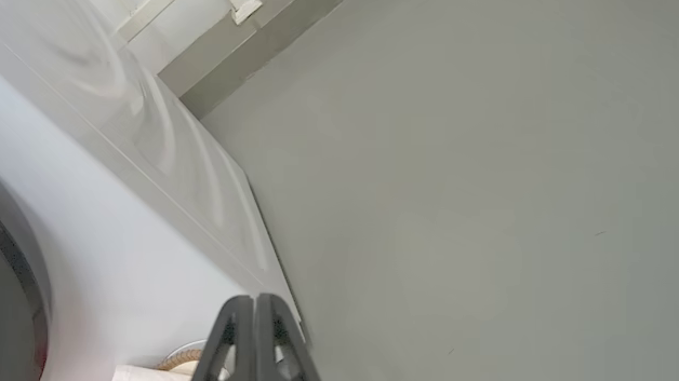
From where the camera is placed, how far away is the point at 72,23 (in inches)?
25.29

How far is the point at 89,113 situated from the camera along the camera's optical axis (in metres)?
0.487

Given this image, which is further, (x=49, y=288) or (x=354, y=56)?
(x=354, y=56)

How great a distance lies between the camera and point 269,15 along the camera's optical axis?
1.289 m

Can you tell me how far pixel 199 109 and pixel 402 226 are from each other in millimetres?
743

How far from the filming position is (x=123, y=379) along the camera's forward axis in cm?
52.7

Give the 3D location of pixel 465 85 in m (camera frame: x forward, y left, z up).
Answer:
(0.879, -0.182, 0.154)

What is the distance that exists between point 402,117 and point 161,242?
0.517m

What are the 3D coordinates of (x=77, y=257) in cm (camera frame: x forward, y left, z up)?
(47.1, 25.2, -6.2)

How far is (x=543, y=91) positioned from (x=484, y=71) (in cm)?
11.4

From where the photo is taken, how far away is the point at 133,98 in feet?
2.163

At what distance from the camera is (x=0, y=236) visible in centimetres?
38.6

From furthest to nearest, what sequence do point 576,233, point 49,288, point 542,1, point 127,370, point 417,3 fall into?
point 417,3 > point 542,1 > point 576,233 > point 127,370 > point 49,288

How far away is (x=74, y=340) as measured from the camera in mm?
517

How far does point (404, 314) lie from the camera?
644 millimetres

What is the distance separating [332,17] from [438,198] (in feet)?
2.269

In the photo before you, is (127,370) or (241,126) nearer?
(127,370)

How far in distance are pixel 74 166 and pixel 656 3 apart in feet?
2.466

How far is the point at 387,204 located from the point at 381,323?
196mm

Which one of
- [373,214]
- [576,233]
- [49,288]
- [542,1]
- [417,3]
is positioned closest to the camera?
[49,288]

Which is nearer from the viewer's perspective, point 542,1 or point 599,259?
point 599,259

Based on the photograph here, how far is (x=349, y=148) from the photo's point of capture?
0.923m

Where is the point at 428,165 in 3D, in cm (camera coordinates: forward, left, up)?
(80.1, -12.1, 3.3)
